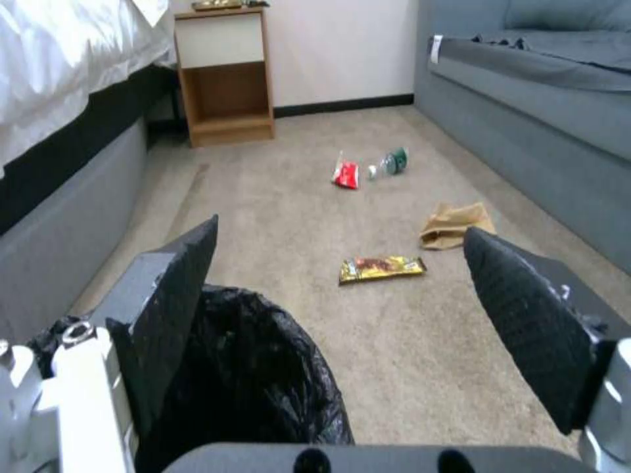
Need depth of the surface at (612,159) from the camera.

Approximately 702 millimeters.

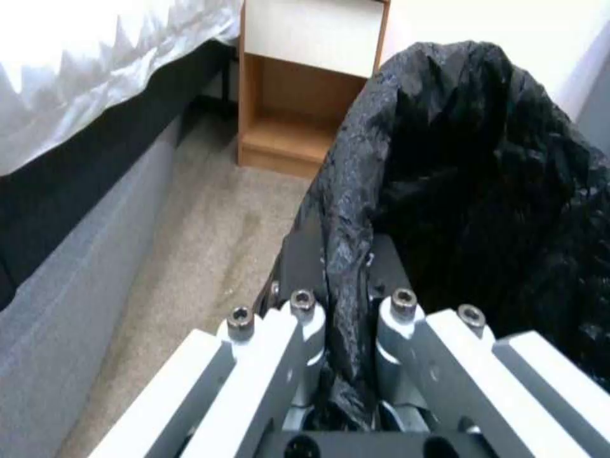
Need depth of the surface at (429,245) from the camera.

Approximately 206 millimeters.

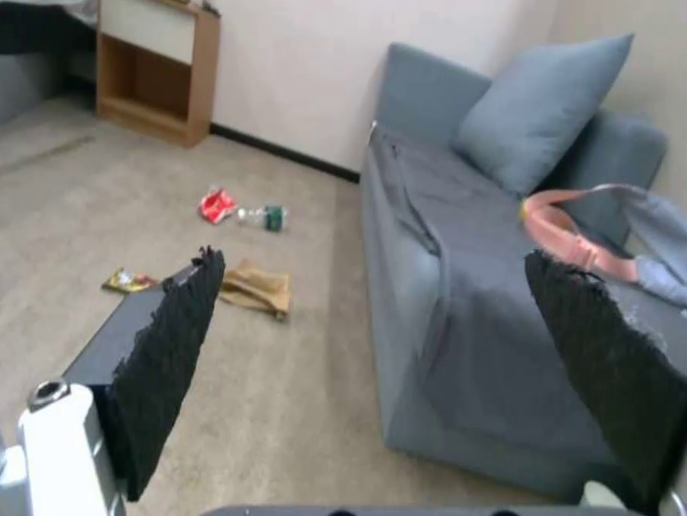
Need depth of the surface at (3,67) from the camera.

Approximately 1268 millimeters.

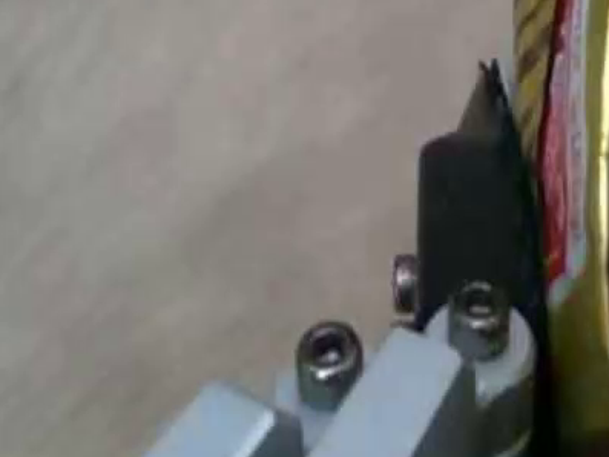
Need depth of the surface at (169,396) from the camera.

Approximately 276 millimeters.

